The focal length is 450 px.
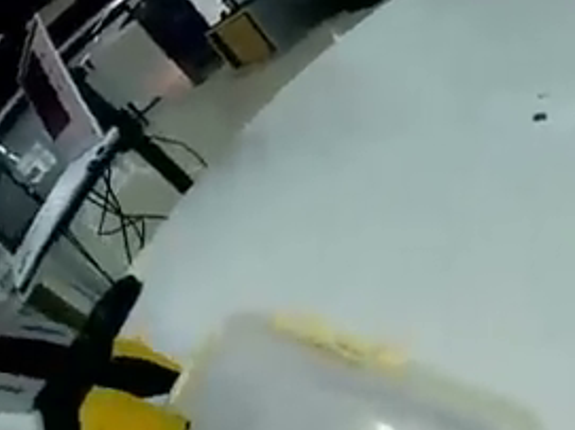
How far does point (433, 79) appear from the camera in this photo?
17.78 inches

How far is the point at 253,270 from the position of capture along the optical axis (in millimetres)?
393

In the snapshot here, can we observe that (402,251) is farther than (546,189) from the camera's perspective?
Yes

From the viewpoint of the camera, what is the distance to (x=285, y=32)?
4.550 m

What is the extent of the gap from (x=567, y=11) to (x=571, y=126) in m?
0.256

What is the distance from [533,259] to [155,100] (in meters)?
5.910

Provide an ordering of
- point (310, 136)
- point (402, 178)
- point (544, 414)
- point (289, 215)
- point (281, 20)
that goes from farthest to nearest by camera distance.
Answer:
point (281, 20) → point (310, 136) → point (289, 215) → point (402, 178) → point (544, 414)

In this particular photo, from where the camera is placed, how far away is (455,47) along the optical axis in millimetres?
487

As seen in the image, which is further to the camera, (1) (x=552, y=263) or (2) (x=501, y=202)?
(2) (x=501, y=202)

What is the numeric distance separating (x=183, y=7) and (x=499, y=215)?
19.418 ft

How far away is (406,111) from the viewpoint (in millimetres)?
429

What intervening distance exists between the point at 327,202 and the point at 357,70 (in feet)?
0.952

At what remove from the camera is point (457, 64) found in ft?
1.470

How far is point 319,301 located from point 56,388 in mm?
189

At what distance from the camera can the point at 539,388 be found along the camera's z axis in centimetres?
16.7

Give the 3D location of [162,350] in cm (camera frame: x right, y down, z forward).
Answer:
(-12.6, 12.2, 41.1)

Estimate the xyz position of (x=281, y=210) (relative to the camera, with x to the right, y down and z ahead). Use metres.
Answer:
(-0.006, -0.004, 0.435)

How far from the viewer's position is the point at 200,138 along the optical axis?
3.792 metres

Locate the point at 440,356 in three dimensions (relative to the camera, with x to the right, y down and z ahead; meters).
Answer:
(0.079, 0.074, 0.215)

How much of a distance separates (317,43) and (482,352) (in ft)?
13.545

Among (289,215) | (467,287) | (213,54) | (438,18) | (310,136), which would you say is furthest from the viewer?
(213,54)

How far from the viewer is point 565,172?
24.9 centimetres

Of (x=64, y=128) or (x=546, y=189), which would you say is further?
(x=64, y=128)
